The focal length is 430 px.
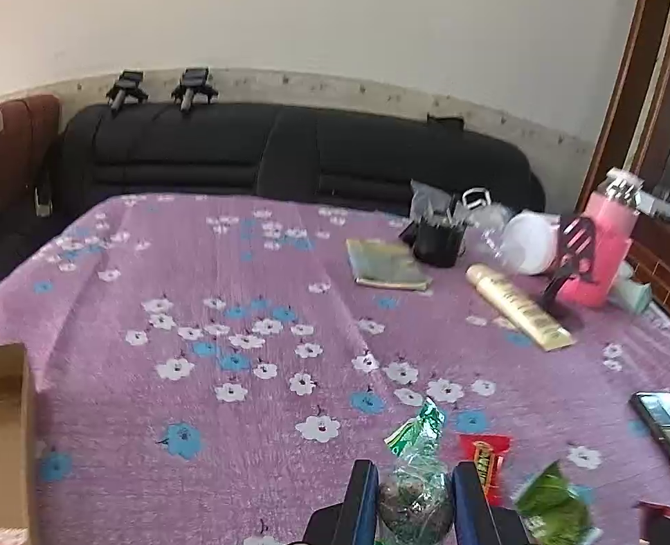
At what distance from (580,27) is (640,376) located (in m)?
1.820

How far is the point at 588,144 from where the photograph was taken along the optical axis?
1.672 m

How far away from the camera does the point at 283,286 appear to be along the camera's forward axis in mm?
418

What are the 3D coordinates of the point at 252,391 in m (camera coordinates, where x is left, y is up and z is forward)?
(0.058, -0.078, 0.277)

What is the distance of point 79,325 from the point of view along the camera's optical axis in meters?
0.315

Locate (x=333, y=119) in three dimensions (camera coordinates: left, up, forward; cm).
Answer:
(2.1, 54.9, 145.6)

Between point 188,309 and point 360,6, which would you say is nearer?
point 188,309

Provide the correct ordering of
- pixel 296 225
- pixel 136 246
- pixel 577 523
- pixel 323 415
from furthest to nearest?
pixel 296 225 → pixel 136 246 → pixel 323 415 → pixel 577 523

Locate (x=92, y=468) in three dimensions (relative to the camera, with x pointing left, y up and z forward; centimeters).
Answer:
(14.7, -10.2, 19.9)

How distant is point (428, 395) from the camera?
0.970ft

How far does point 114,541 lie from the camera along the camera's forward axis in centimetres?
16.2

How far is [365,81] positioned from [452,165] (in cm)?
48.8

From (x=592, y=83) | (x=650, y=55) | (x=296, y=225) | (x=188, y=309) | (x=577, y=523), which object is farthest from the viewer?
(x=592, y=83)

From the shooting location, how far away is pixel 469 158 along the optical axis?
1.496 meters

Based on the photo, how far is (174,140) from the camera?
134.6cm

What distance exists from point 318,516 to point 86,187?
1579 mm

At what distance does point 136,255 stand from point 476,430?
1.298 ft

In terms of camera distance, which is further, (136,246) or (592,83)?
(592,83)

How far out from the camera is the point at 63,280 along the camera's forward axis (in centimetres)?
37.4

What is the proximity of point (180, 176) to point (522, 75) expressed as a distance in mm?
1393

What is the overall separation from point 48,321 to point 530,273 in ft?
1.844

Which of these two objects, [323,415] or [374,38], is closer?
[323,415]

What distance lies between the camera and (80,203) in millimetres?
1329
